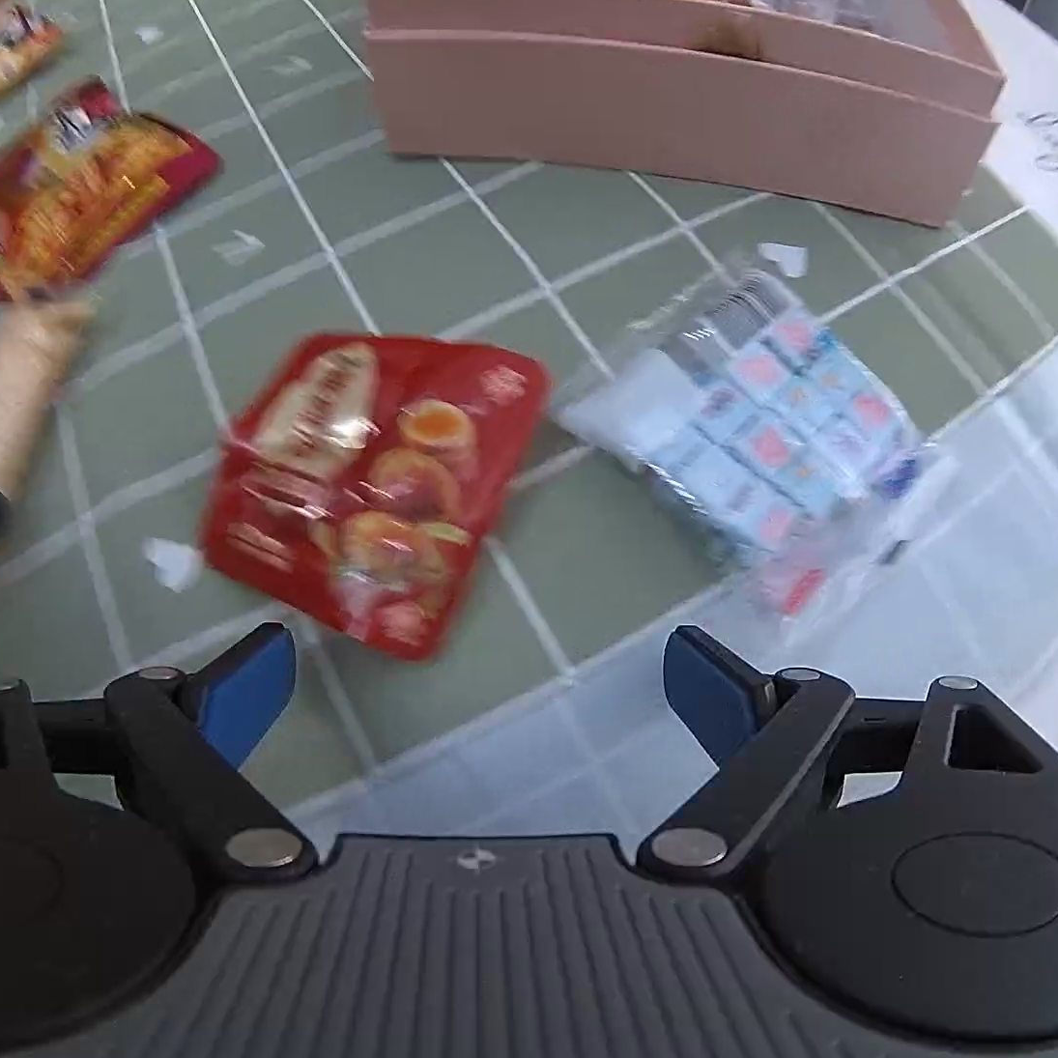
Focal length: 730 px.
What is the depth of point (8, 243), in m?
0.241
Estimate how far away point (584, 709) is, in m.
0.162
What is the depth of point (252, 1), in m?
0.313
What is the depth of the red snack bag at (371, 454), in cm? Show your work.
Physical size ~ 7.7 cm
Endpoints: (301, 609), (424, 338)
Apparent size = sqrt((424 - 301)**2 + (609 - 338)**2) = 298 px
Distance from the camera = focal length * physical size / apparent size = 730 * 7.7 / 298 = 18.9 cm
